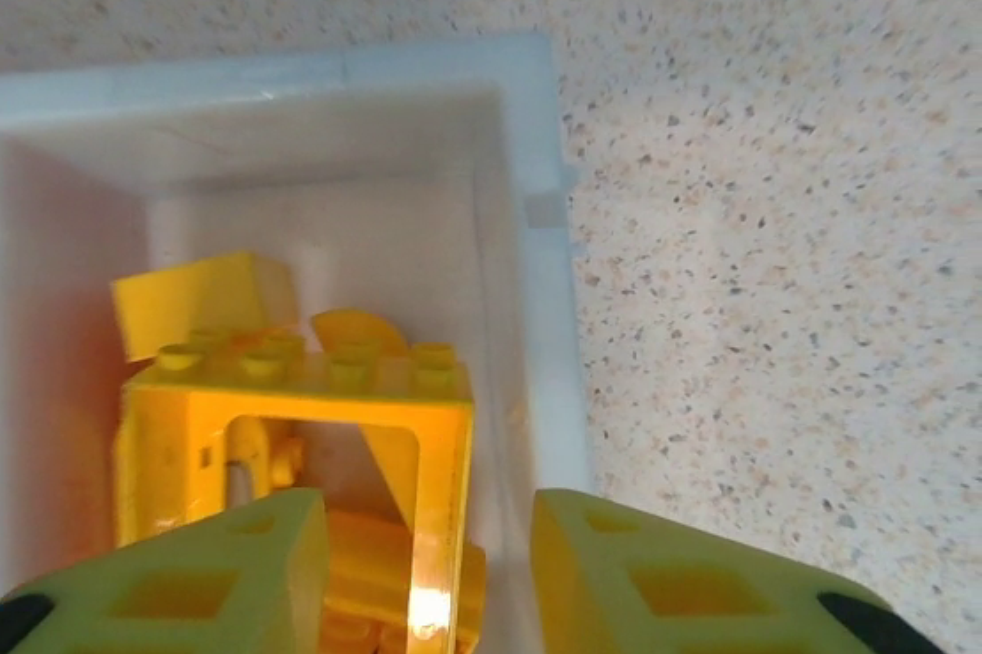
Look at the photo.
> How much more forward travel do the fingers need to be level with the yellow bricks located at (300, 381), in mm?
Approx. 50 mm.
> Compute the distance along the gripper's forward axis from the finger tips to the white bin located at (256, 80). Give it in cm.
Approx. 6.6 cm.
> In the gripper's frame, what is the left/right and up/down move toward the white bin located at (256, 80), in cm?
Left by 3.3 cm; up by 4.5 cm.
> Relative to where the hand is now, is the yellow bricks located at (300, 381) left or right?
Left.
